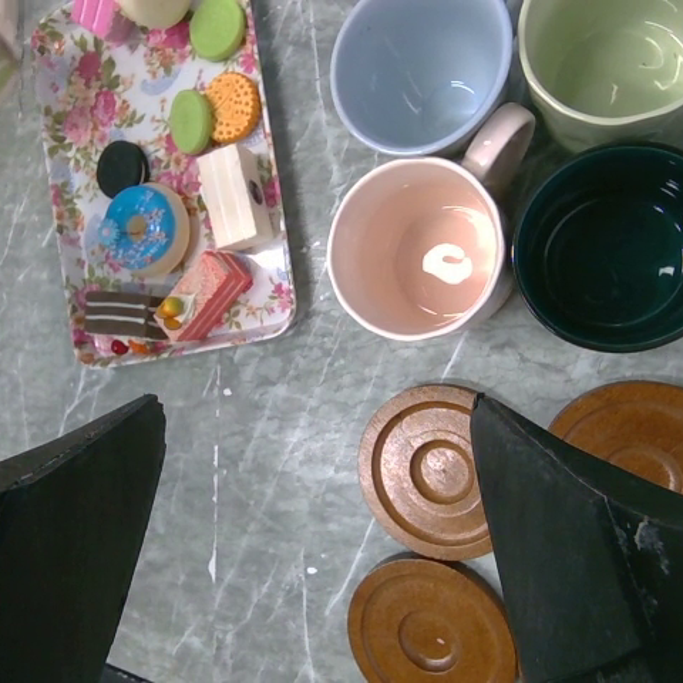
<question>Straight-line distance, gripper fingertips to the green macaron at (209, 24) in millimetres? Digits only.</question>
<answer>360</answer>
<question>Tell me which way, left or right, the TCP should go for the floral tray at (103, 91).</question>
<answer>left</answer>
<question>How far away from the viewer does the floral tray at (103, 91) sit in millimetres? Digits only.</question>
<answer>454</answer>
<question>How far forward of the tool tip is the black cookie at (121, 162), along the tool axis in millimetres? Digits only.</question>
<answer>298</answer>
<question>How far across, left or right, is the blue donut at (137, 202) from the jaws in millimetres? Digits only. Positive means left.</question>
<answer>141</answer>
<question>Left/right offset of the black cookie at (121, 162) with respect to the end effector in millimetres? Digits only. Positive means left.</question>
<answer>164</answer>
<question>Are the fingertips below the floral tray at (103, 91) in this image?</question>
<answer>yes</answer>
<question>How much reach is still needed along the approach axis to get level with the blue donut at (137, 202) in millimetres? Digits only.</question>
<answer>252</answer>
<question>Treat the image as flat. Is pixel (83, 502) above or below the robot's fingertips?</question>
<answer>below</answer>
